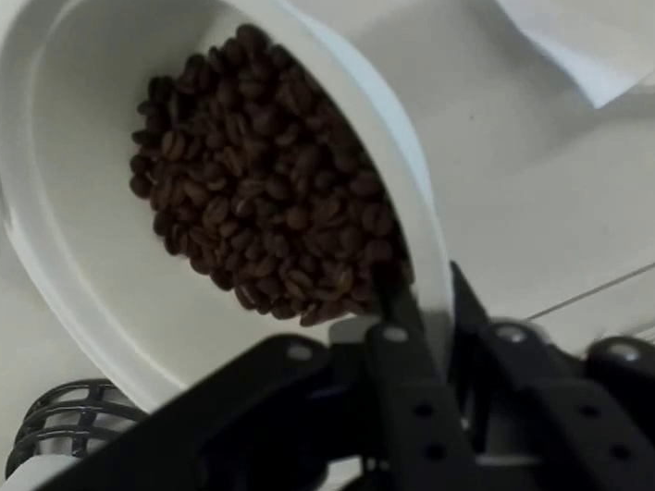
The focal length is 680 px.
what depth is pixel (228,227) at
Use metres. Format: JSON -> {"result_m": 0.219}
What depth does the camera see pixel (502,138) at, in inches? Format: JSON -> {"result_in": 9.8}
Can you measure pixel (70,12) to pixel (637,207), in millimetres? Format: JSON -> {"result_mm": 199}
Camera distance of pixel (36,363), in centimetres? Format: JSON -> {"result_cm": 38.6}
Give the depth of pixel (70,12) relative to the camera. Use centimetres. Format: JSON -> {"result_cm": 17.9}
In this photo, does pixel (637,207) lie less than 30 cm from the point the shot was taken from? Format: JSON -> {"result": true}
